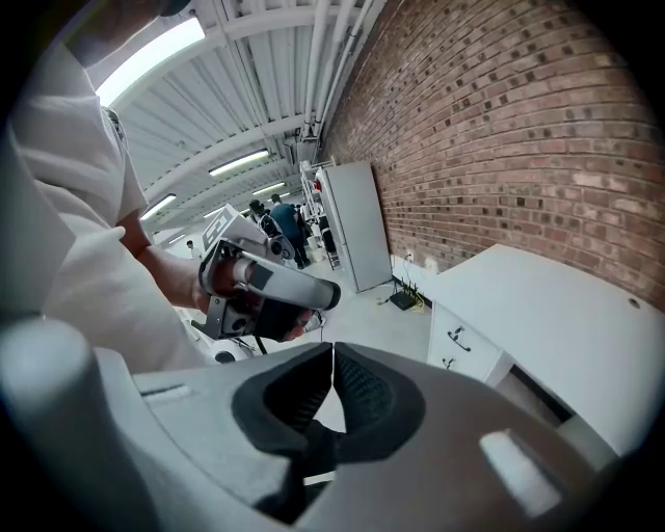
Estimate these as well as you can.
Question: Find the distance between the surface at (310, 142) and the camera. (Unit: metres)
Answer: about 2.861 metres

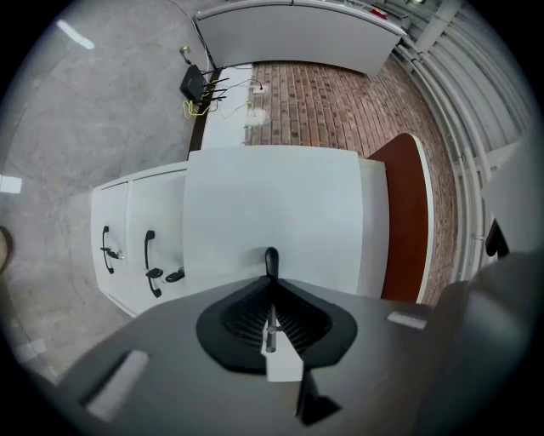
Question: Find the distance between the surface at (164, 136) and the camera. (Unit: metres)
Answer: about 0.475 metres

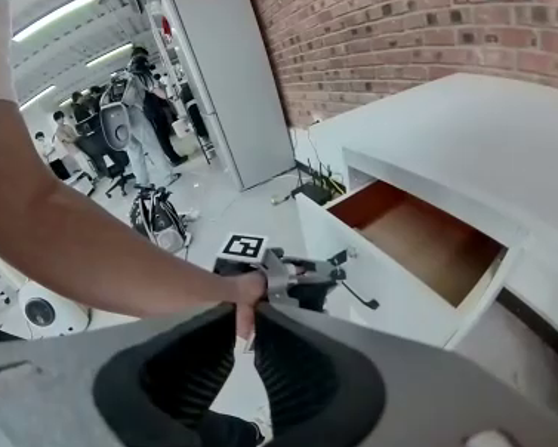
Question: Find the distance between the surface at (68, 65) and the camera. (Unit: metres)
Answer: about 2.792 metres

